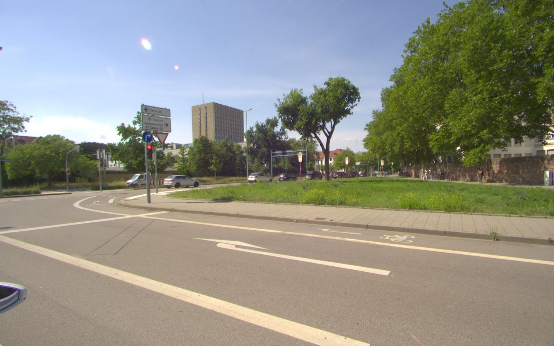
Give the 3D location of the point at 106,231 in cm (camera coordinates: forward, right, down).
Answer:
(822, -497, 148)

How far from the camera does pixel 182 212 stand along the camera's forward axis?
40.8 feet

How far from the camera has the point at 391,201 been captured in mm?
12422

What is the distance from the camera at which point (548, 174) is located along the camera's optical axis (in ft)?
73.1

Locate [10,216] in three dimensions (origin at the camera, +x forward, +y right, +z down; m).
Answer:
(11.57, -10.88, 1.50)

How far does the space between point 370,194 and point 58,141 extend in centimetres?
4758

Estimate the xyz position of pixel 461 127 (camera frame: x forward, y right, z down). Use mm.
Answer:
(24461, 15893, -4263)

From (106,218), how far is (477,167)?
3484 centimetres

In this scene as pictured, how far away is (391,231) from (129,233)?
7.28m

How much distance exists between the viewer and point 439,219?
8851 millimetres

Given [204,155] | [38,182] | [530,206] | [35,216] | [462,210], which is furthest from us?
[204,155]

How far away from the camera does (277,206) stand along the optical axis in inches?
508

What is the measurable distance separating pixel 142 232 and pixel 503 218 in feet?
35.6

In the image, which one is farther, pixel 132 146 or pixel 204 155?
pixel 204 155

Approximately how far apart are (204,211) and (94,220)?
13.1 ft

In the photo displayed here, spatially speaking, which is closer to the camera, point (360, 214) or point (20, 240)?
point (20, 240)

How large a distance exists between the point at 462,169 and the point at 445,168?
13.4 ft

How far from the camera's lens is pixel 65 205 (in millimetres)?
16236

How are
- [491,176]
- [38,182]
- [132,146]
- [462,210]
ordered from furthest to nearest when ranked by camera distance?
[132,146], [38,182], [491,176], [462,210]

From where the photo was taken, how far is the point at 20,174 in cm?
4141

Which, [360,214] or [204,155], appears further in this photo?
[204,155]

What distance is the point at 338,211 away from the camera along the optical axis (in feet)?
35.6

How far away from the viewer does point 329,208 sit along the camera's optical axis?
1187 centimetres
